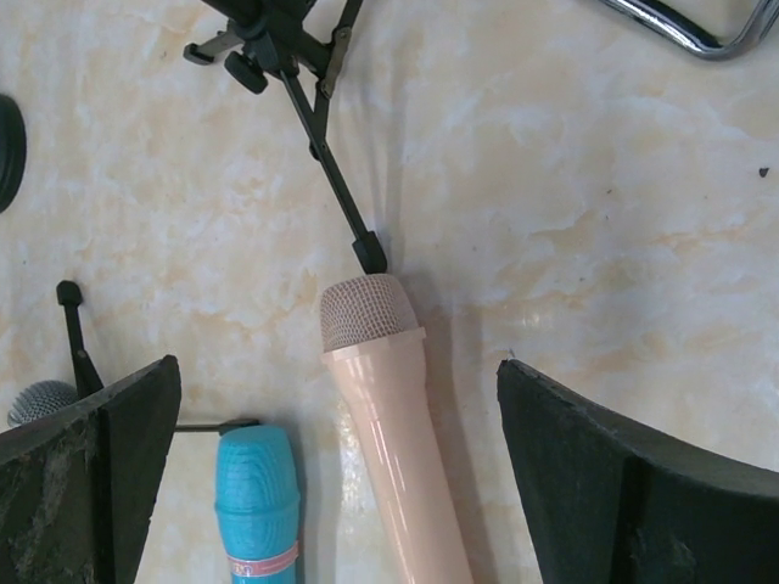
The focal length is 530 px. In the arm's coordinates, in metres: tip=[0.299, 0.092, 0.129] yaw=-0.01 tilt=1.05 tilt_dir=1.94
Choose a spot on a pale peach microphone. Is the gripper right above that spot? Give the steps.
Pale peach microphone: pixel (371, 329)
Spot straight below the gripper: (472, 354)
Offset right in the picture ~ -0.029 m
Offset up in the picture ~ 0.012 m
Picture right, in the arm's axes = (cos(yaw), sin(yaw)) = (cos(-0.01), sin(-0.01)) = (1.000, -0.010)
Picture up, in the arm's axes = (-sin(yaw), cos(yaw)) = (0.010, 1.000)
Move = offset right * picture right + offset up * picture up = -0.029 * (1.000, -0.010) + 0.012 * (0.010, 1.000) = (-0.029, 0.012) m
Target = tip + move = (0.299, 0.092) + (-0.029, 0.012) = (0.270, 0.104) m
Length of the move = sqrt((-0.029)**2 + 0.012**2) = 0.031 m
Lined up (within 0.02 m)? 0.031 >= 0.02, so no
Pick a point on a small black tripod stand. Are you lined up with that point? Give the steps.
Small black tripod stand: pixel (263, 24)
Spot straight below the gripper: (472, 354)
Offset right in the picture ~ -0.063 m
Offset up in the picture ~ 0.140 m
Picture right, in the arm's axes = (cos(yaw), sin(yaw)) = (cos(-0.01), sin(-0.01)) = (1.000, -0.010)
Picture up, in the arm's axes = (-sin(yaw), cos(yaw)) = (0.010, 1.000)
Move = offset right * picture right + offset up * picture up = -0.063 * (1.000, -0.010) + 0.140 * (0.010, 1.000) = (-0.062, 0.141) m
Target = tip + move = (0.299, 0.092) + (-0.062, 0.141) = (0.237, 0.233) m
Length of the move = sqrt((-0.062)**2 + 0.141**2) = 0.154 m
Lined up (within 0.02 m)? 0.154 >= 0.02, so no
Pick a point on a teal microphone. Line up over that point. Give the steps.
Teal microphone: pixel (256, 483)
Spot straight below the gripper: (472, 354)
Offset right in the picture ~ -0.101 m
Offset up in the picture ~ -0.067 m
Picture right, in the arm's axes = (cos(yaw), sin(yaw)) = (cos(-0.01), sin(-0.01)) = (1.000, -0.010)
Picture up, in the arm's axes = (-sin(yaw), cos(yaw)) = (0.010, 1.000)
Move = offset right * picture right + offset up * picture up = -0.101 * (1.000, -0.010) + (-0.067) * (0.010, 1.000) = (-0.102, -0.066) m
Target = tip + move = (0.299, 0.092) + (-0.102, -0.066) = (0.197, 0.026) m
Length of the move = sqrt((-0.102)**2 + (-0.066)**2) = 0.121 m
Lined up before moving (within 0.02 m)? 0.121 >= 0.02, so no
